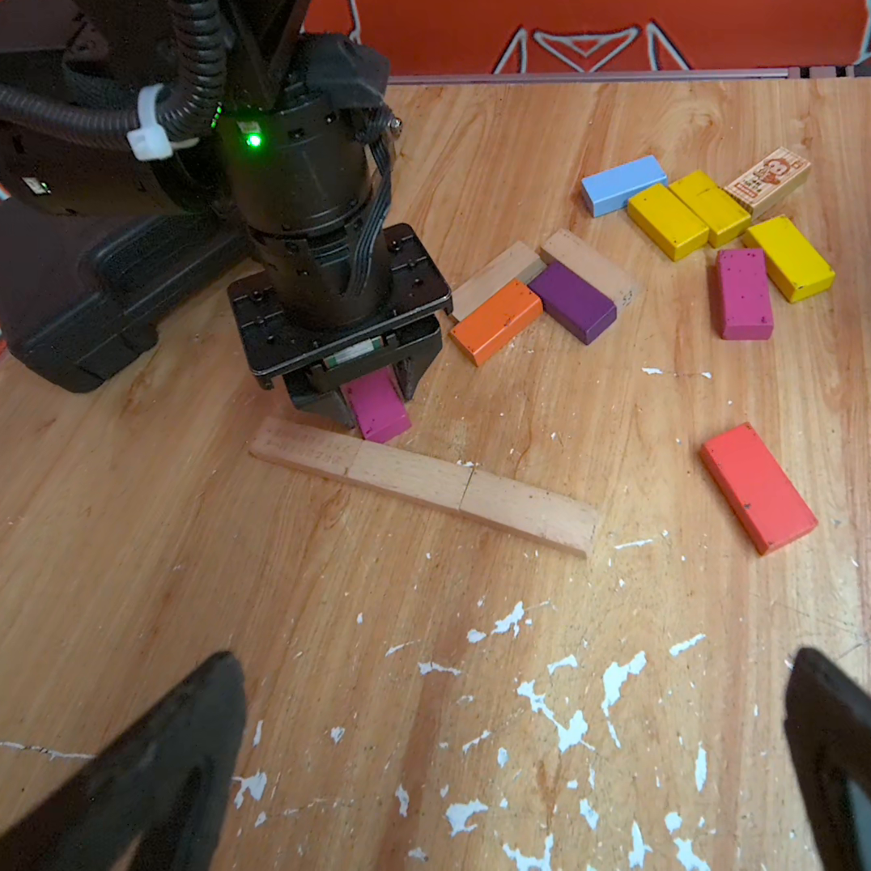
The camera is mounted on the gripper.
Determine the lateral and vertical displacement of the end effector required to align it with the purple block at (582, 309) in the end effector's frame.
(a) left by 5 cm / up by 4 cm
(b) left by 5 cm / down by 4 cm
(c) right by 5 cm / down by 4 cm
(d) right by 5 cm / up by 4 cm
(c) right by 5 cm / down by 4 cm
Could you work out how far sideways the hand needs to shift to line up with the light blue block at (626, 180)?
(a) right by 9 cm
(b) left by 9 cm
(a) right by 9 cm
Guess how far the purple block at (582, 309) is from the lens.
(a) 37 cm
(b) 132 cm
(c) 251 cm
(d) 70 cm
(a) 37 cm
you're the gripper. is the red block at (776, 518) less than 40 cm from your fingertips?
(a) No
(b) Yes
(b) Yes
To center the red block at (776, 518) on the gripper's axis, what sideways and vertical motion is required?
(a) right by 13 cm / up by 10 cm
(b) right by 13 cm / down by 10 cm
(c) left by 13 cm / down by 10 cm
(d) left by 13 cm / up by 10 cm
(b) right by 13 cm / down by 10 cm
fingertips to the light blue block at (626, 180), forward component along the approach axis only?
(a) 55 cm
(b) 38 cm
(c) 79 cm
(b) 38 cm
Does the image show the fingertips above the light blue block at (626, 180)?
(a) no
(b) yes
(a) no
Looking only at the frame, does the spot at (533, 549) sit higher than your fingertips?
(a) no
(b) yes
(b) yes
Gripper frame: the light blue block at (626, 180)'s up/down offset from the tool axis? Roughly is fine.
up by 2 cm
